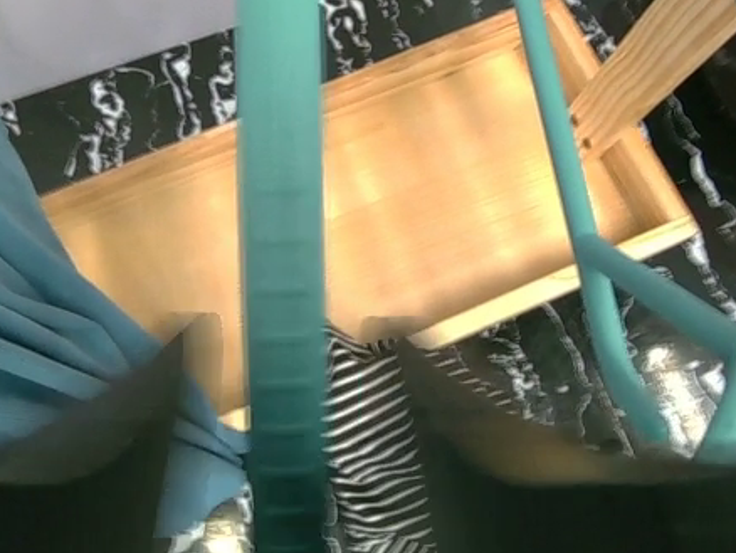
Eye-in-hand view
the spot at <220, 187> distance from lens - 57 centimetres
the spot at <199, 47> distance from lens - 60 centimetres
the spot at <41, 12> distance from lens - 49 centimetres
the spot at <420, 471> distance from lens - 9 centimetres
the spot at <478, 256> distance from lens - 57 centimetres
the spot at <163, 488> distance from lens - 8 centimetres
